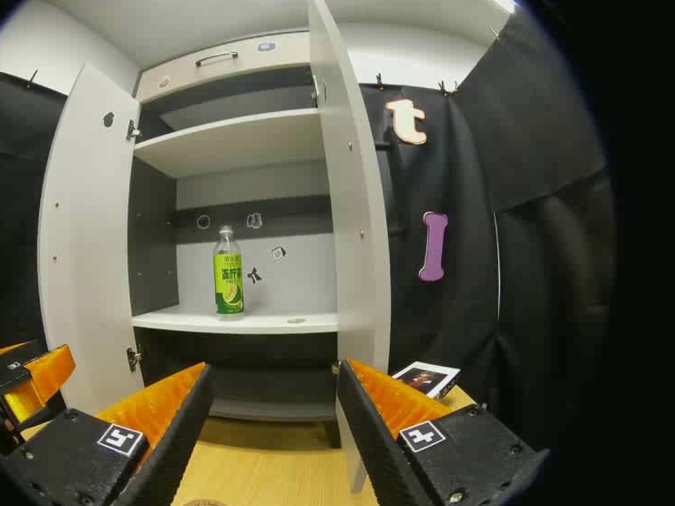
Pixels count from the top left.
How much distance separates the camera from pixel <389, 144>? Report lengths in inches.
Answer: 40.8
is the bottle near <229, 284> further away than 39 inches from cam
Answer: No
How far back from the lens is pixel <77, 221>? Report lengths in inches.
Answer: 12.2
What's the depth of pixel <250, 181> in this frame? Report lengths in inches.
Answer: 28.5
Depth to pixel <125, 380>, please. Report lengths in inches.
Answer: 15.2
How much distance separates the camera from pixel <477, 367>? Report lengths in inches.
Answer: 40.0
What's the z-distance of pixel <188, 86> from the camera? Report lengths in inches.
Answer: 18.1
